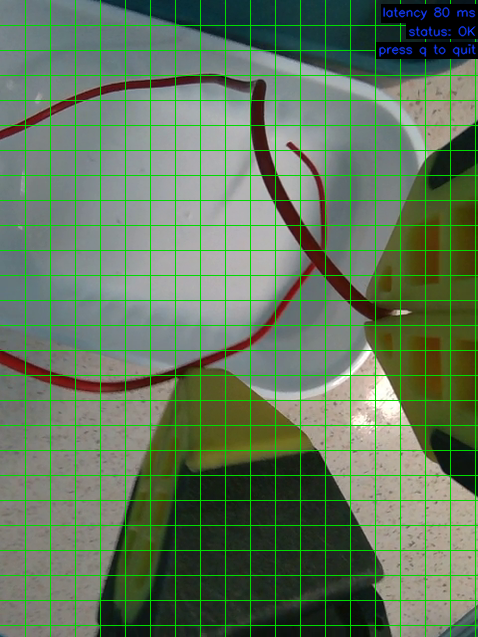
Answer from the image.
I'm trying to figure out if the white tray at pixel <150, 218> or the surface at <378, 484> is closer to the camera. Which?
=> white tray at pixel <150, 218>
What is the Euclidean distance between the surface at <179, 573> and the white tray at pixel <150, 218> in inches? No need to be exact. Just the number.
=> 9
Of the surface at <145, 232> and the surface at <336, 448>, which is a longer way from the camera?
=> surface at <336, 448>
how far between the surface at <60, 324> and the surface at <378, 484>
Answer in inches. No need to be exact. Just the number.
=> 10
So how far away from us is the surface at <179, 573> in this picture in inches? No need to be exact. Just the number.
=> 3
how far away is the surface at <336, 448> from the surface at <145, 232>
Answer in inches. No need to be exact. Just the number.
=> 8
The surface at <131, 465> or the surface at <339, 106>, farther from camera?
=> surface at <131, 465>
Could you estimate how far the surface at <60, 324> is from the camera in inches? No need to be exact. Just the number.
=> 9
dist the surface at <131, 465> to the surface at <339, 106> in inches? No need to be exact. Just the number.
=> 11
